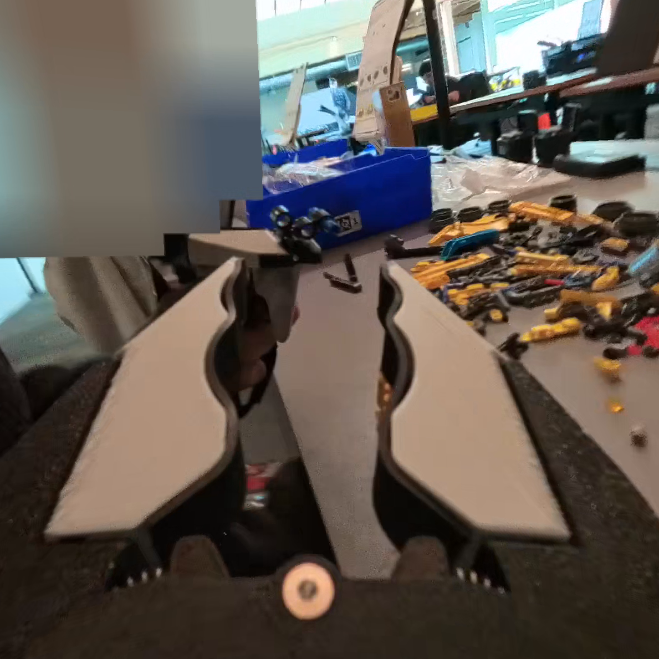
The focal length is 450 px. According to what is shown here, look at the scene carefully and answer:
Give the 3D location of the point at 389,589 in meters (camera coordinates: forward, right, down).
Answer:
(0.054, 0.007, 0.030)

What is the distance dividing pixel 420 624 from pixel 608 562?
0.029 metres

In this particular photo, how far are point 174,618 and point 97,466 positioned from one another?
0.030 m

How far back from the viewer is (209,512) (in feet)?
0.230

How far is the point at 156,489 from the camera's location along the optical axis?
6.8 centimetres

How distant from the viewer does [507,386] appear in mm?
88

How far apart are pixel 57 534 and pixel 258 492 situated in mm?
202

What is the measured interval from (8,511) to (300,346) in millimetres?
344

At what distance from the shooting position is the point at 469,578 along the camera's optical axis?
6.8 cm

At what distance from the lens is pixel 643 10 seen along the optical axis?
0.493 m

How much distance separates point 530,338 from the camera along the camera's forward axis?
0.318m

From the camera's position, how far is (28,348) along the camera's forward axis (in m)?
2.925

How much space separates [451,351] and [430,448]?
27 millimetres

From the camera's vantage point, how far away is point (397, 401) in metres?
0.101

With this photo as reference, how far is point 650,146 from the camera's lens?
73.7 cm

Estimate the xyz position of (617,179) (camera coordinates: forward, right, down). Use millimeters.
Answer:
(617, 397, -207)

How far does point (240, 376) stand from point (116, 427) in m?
0.191

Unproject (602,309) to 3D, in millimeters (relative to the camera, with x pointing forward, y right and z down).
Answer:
(322, 193, -15)
